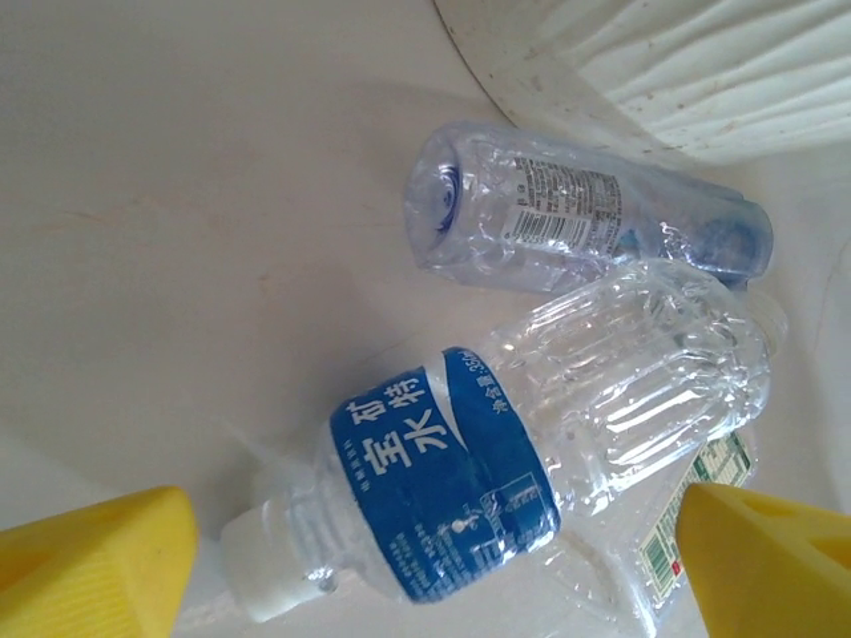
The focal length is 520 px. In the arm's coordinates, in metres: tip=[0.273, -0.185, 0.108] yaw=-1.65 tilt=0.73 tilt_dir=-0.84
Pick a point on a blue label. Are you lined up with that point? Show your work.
Blue label: at (447, 477)
Going straight down, the gripper lands at: (345, 468)
Error right in the picture ≈ 0.021 m
Error up in the picture ≈ -0.002 m
Picture right, in the arm's axes = (cos(yaw), sin(yaw)) = (cos(-1.65), sin(-1.65)) = (-0.079, -0.997)
Picture up, in the arm's axes = (-sin(yaw), cos(yaw)) = (0.997, -0.079)
Move = error right × picture right + error up × picture up = 0.021 × (-0.079, -0.997) + (-0.002) × (0.997, -0.079) = (-0.004, -0.021) m
Target = tip + move = (0.273, -0.185) + (-0.004, -0.021) = (0.269, -0.206) m
Length of the move = √((-0.004)² + (-0.021)²) = 0.021 m
Lined up (within 0.02 m)? 0.021 ≥ 0.02, so no
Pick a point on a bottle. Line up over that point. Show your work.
Bottle: at (515, 209)
Going straight down, the gripper lands at: (345, 468)
Error right in the picture ≈ 0.051 m
Error up in the picture ≈ 0.070 m
Picture right, in the arm's axes = (cos(yaw), sin(yaw)) = (cos(-1.65), sin(-1.65)) = (-0.079, -0.997)
Picture up, in the arm's axes = (-sin(yaw), cos(yaw)) = (0.997, -0.079)
Move = error right × picture right + error up × picture up = 0.051 × (-0.079, -0.997) + 0.070 × (0.997, -0.079) = (0.066, -0.056) m
Target = tip + move = (0.273, -0.185) + (0.066, -0.056) = (0.339, -0.241) m
Length of the move = √(0.066² + (-0.056)²) = 0.087 m
Already lined up (within 0.02 m)? 0.087 ≥ 0.02, so no
